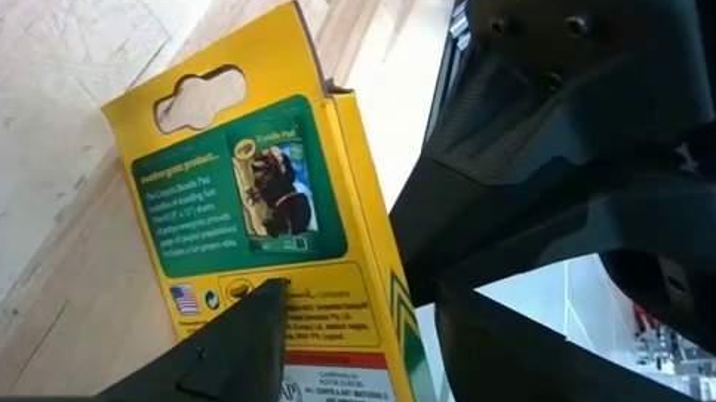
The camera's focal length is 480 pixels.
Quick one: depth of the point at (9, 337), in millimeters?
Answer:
99 mm
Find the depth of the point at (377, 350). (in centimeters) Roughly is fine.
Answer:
10 cm
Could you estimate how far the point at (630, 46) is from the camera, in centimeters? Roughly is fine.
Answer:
9 cm
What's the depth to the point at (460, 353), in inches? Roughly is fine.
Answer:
4 in
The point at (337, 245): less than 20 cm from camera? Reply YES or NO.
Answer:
YES
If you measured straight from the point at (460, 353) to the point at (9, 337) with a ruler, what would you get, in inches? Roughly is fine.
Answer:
4 in
